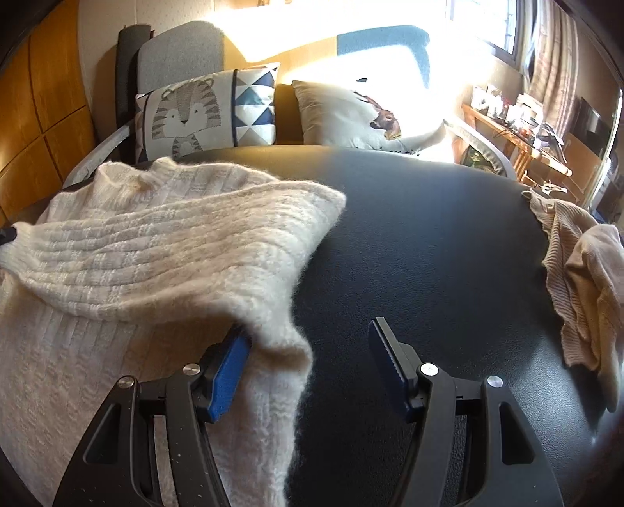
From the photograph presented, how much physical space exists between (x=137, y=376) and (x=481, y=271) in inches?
11.12

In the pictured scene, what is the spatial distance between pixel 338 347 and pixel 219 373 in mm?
81

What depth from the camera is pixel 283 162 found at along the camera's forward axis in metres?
0.291

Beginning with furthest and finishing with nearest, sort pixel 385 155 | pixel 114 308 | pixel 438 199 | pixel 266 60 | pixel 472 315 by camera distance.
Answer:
1. pixel 266 60
2. pixel 385 155
3. pixel 438 199
4. pixel 472 315
5. pixel 114 308

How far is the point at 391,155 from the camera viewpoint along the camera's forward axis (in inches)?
12.70

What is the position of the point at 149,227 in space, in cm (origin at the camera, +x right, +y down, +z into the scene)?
(-13.6, -2.8, 17.2)

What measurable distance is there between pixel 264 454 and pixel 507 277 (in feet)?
0.828

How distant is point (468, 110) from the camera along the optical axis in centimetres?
84.6

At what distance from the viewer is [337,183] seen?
260 millimetres

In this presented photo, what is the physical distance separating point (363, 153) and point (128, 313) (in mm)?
338

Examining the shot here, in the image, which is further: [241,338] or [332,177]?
[332,177]

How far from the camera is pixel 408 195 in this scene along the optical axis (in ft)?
0.832

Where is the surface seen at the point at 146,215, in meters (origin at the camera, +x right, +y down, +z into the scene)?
(-0.149, -0.042, 0.183)

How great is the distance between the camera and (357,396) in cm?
11.5

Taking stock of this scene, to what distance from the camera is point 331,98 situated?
0.578 meters

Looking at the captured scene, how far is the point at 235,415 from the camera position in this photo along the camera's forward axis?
95 millimetres

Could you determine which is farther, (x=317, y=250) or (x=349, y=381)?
(x=317, y=250)

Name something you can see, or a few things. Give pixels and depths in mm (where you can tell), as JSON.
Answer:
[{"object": "deer cushion", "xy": [362, 113], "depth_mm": 584}, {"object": "tan knitted garment", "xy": [577, 281]}, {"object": "black table", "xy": [429, 254], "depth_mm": 193}, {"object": "cluttered wooden shelf", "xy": [518, 129]}, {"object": "cream knitted sweater", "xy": [116, 273], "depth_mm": 140}, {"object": "tiger cushion", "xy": [206, 113], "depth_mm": 580}]
